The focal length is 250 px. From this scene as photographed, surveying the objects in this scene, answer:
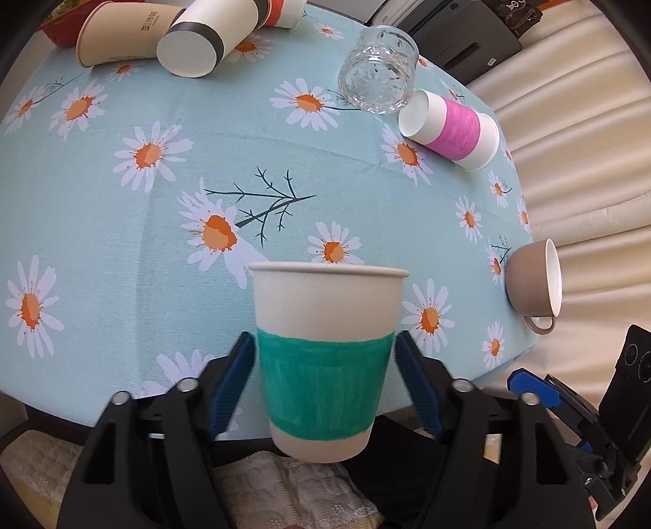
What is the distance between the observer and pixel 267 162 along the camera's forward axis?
156 mm

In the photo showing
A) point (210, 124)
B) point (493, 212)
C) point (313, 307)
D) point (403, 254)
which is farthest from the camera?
point (493, 212)

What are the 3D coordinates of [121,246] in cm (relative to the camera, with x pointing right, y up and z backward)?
(-11.9, 1.5, -10.9)

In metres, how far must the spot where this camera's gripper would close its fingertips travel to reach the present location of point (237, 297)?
0.055

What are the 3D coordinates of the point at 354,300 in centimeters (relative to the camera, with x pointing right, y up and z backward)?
(1.0, -1.0, -8.5)

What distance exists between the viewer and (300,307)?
8.5 cm

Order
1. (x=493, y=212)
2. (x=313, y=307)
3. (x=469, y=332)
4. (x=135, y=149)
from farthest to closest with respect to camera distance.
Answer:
(x=493, y=212) → (x=469, y=332) → (x=135, y=149) → (x=313, y=307)

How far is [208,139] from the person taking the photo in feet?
0.456

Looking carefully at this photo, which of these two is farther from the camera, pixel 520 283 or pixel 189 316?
pixel 520 283

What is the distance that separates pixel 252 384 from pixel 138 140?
0.176m

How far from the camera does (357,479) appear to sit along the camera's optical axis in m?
0.303

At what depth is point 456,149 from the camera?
20.3 cm

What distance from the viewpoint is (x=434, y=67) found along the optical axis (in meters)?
0.304

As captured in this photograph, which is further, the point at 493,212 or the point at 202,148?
the point at 493,212

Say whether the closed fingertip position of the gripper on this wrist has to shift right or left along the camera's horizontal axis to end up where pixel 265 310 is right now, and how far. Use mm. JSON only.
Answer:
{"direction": "left", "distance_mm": 23}

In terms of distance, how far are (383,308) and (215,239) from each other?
0.102 meters

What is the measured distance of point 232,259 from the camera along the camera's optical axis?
139 millimetres

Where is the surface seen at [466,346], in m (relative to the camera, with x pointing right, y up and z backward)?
(0.142, -0.076, -0.220)

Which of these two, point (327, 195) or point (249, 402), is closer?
point (249, 402)

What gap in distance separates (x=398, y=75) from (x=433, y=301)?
0.658 feet

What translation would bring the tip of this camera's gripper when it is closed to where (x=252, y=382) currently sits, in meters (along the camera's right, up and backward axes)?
(-0.044, -0.030, -0.003)

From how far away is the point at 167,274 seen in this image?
0.397ft

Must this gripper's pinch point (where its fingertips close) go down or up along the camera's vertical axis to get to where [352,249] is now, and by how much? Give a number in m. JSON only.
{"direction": "up", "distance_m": 0.050}

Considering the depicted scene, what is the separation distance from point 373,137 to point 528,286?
9.56 inches

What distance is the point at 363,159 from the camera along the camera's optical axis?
192 millimetres

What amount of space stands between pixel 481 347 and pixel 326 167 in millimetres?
243

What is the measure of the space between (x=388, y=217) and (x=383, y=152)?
0.211 feet
